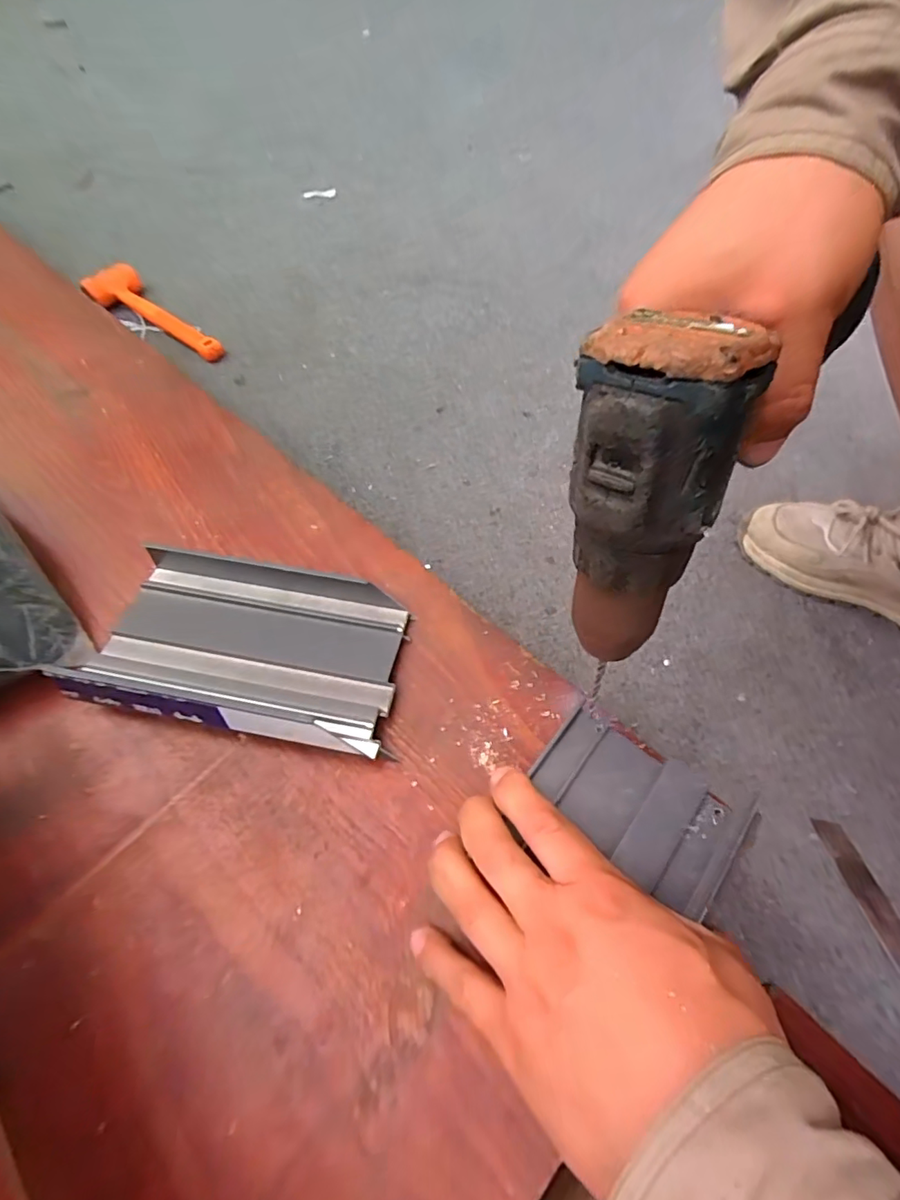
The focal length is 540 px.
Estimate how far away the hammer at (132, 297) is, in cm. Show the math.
Edge pixels: (82, 279), (226, 354)
Actual size across the view ≈ 23.6 cm
Apparent size = sqrt((226 - 82)^2 + (354 - 279)^2) = 162 px
Depth = focal length * actual size / apparent size = 540 * 23.6 / 162 = 78.7 cm
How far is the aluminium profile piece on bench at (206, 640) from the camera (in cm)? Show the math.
Edge pixels: (46, 672), (375, 737)
Actual size across the view ≈ 20.7 cm
Apparent size = sqrt((375 - 46)^2 + (737 - 672)^2) = 335 px
Depth = focal length * actual size / apparent size = 540 * 20.7 / 335 = 33.4 cm
